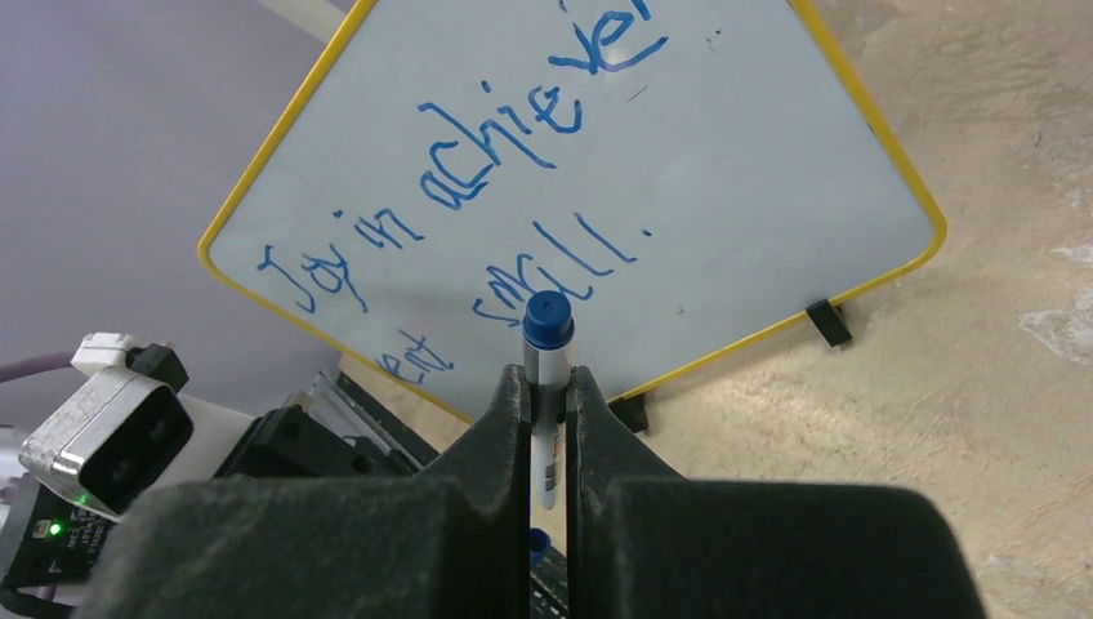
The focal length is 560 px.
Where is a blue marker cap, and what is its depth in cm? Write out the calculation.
Position in the image: (548, 315)
Edge pixels: (543, 291), (551, 348)
Size in pixels = √((551 - 543)² + (348 - 291)²) = 58 px
Physical size ≈ 1.2 cm
Depth = focal length · physical size / size in pixels = 560 · 1.2 / 58 = 11.6 cm
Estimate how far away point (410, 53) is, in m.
0.239
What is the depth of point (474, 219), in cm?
30.2
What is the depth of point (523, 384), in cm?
12.3
